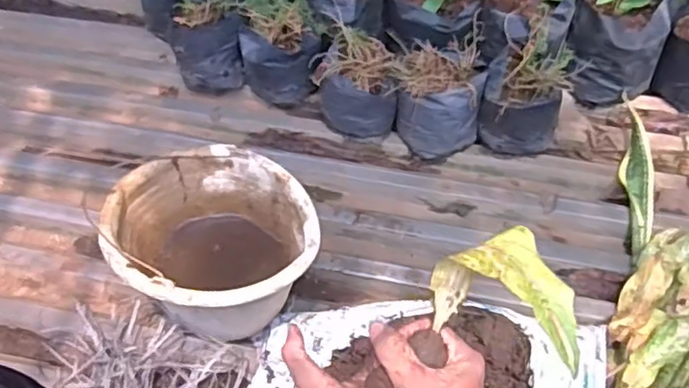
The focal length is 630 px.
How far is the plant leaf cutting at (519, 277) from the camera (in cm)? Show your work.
Opposite edges: (431, 299), (574, 299)
True size: about 9.9 cm
Size in the image = 574 - 431 = 143 px
Depth = focal length * true size / size in the image = 630 * 9.9 / 143 = 43.6 cm
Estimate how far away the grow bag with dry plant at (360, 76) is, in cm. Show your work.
Opposite edges: (354, 28), (354, 139)
True size: about 17.8 cm
Size in the image = 139 - 28 = 111 px
Depth = focal length * true size / size in the image = 630 * 17.8 / 111 = 101.0 cm
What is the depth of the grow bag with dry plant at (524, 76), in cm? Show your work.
Opposite edges: (544, 15), (512, 156)
True size: about 22.5 cm
Size in the image = sqrt((544 - 512)^2 + (156 - 15)^2) = 145 px
Depth = focal length * true size / size in the image = 630 * 22.5 / 145 = 97.8 cm
